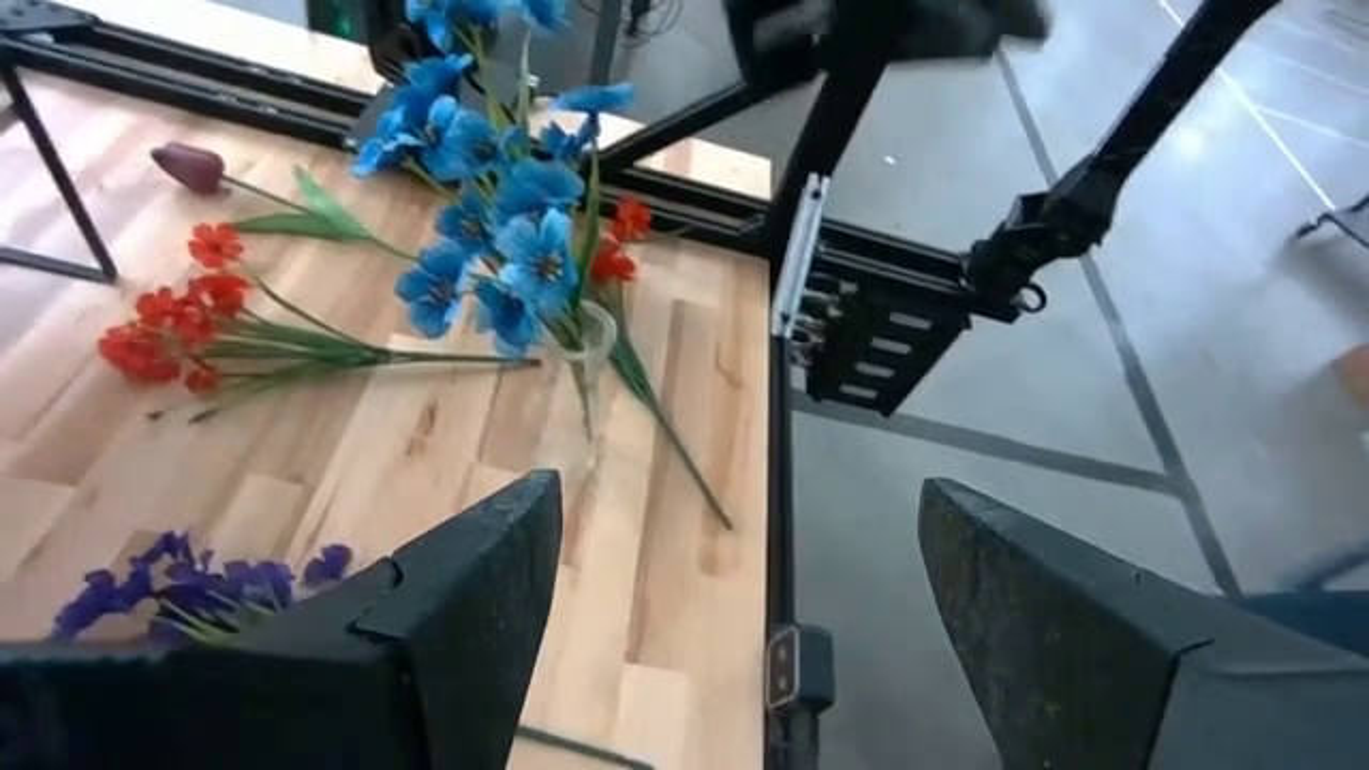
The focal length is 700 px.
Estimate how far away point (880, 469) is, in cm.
172.0
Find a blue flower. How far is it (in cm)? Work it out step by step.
Position in the image: (540, 276)
Edge pixels: (531, 219), (542, 312)
Size in the image = sqrt((542 - 531)^2 + (312 - 219)^2) = 94 px
True size: about 3.4 cm
Depth = focal length * true size / size in the image = 700 * 3.4 / 94 = 25.3 cm
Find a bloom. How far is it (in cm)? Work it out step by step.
Position in the image: (505, 319)
Edge pixels: (475, 291), (530, 346)
Size in the image = sqrt((530 - 475)^2 + (346 - 291)^2) = 78 px
True size: about 2.8 cm
Depth = focal length * true size / size in the image = 700 * 2.8 / 78 = 25.1 cm
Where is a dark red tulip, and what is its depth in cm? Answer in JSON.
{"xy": [193, 163], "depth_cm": 56.9}
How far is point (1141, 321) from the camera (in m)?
2.445
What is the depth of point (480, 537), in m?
0.081
